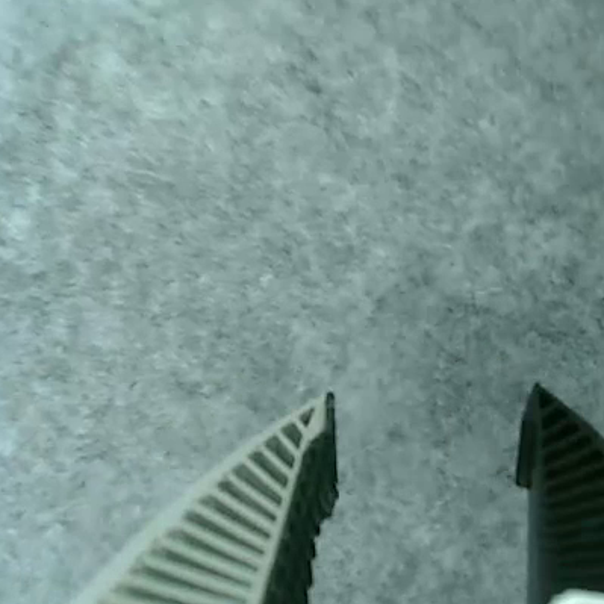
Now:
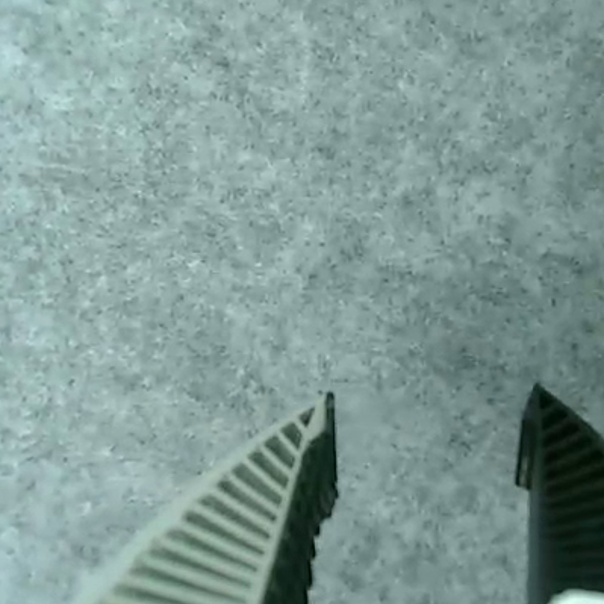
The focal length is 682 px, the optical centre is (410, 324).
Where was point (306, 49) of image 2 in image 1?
[395, 81]
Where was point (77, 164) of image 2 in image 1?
[164, 172]
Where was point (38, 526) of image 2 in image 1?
[84, 525]
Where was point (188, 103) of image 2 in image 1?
[277, 123]
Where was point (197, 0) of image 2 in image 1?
[296, 27]
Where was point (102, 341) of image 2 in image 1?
[167, 346]
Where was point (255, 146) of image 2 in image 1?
[338, 169]
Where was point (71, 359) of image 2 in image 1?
[135, 361]
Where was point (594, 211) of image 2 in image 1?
out of view
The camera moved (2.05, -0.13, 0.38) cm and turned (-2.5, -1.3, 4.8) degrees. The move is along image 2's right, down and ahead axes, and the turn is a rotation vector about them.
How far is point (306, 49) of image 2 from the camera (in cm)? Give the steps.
Match in image 1: (395, 81)
Lens distortion: small
With the camera's turn undone = (395, 81) rotated by (2.5, 1.3, -4.8) degrees = (388, 49)
Disparity in x = 388 - 306 = 82 px
Pixels from centre = 388 - 410 = -22 px
Depth = (focal length * move right - pixels from centre * move ahead) / disparity = (682 * 2.05 - (-22) * 0.38) / 82 = (1398.1 - (-8.36)) / 82 = 1406.46 / 82 = 17.2 cm
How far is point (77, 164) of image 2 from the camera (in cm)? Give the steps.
Match in image 1: (164, 172)
Lens distortion: small
With the camera's turn undone = (164, 172) rotated by (2.5, 1.3, -4.8) degrees = (166, 162)
Disparity in x = 166 - 77 = 89 px
Pixels from centre = 166 - 410 = -244 px
Depth = (focal length * move right - pixels from centre * move ahead) / disparity = (682 * 2.05 - (-244) * 0.38) / 89 = (1398.1 - (-92.72)) / 89 = 1490.82 / 89 = 16.8 cm
